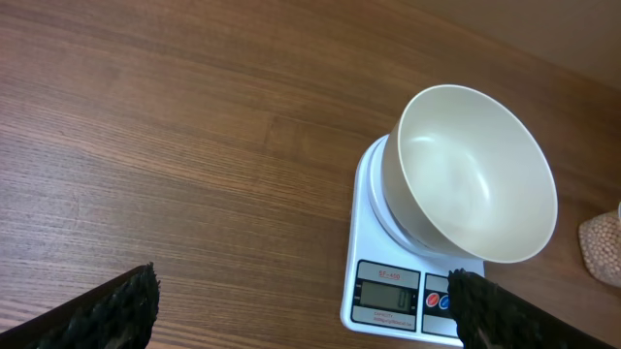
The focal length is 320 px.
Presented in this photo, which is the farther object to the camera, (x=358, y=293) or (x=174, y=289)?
(x=358, y=293)

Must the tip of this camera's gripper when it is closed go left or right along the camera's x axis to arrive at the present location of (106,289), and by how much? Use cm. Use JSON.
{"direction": "left", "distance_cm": 4.9}

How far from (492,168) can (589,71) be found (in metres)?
0.440

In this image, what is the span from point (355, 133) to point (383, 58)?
0.461 ft

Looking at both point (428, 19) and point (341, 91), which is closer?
point (341, 91)

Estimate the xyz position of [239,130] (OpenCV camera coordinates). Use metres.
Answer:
(-0.077, -0.047, 0.333)

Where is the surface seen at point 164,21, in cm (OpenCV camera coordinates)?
(-16.9, -17.6, 35.8)

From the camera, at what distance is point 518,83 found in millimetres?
518

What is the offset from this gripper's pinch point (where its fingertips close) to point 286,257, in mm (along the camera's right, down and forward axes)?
(-22, 44, 201)

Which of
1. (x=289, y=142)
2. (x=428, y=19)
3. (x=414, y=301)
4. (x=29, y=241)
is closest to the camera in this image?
(x=29, y=241)

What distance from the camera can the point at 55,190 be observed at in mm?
261

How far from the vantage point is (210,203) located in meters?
0.295

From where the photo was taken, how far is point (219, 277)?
0.273 meters

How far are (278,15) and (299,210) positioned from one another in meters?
0.266

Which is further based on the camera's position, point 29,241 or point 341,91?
point 341,91

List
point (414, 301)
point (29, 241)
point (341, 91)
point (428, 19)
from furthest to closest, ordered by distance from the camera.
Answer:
point (428, 19) → point (341, 91) → point (414, 301) → point (29, 241)

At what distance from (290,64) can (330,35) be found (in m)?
0.085

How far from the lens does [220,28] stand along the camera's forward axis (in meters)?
0.378

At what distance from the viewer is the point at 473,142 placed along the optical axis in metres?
0.340

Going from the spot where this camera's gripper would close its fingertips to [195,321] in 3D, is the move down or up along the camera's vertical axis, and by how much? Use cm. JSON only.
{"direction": "down", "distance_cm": 8.6}

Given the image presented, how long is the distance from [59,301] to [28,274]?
1.21 inches

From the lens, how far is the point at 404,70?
44.5 cm

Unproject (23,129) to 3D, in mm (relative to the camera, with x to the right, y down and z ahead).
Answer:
(-252, -40, 272)

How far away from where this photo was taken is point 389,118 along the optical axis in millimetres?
403

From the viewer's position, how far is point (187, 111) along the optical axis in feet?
1.063

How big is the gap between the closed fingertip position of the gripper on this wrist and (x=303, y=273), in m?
0.209

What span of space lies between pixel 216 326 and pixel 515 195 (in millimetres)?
309
